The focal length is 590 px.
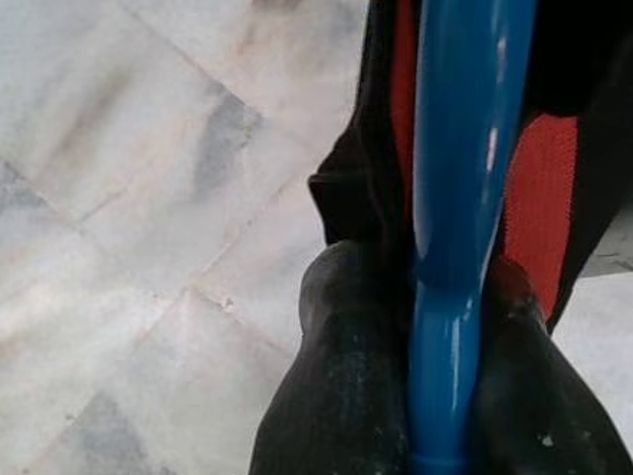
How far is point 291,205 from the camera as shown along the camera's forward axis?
0.89 meters

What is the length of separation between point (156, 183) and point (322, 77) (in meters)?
0.32

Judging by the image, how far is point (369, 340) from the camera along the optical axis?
6.7 centimetres

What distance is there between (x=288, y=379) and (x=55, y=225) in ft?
2.95

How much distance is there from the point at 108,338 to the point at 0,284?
0.585 ft

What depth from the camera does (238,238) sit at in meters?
0.87

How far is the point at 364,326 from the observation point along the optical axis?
6.8 centimetres

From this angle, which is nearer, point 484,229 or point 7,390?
point 484,229

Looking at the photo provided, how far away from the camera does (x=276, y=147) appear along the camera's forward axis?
0.93 meters

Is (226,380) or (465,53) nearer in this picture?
(465,53)

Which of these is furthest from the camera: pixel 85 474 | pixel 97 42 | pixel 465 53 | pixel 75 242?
pixel 97 42

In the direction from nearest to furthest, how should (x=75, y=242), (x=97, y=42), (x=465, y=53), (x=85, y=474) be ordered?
(x=465, y=53), (x=85, y=474), (x=75, y=242), (x=97, y=42)

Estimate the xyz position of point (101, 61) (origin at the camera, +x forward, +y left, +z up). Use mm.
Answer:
(992, 352, 290)

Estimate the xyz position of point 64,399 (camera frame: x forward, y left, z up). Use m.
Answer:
(0.789, 0.330, -0.214)

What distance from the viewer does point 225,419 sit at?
0.77m

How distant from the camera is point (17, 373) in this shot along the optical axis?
804mm

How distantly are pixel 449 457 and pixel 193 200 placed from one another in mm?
862

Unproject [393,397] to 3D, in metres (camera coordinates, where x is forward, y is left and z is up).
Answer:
(0.061, -0.008, -0.017)

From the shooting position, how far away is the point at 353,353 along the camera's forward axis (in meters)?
0.07

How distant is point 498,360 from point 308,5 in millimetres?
1062

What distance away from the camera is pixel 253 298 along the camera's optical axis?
2.743ft

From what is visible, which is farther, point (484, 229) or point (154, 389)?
point (154, 389)
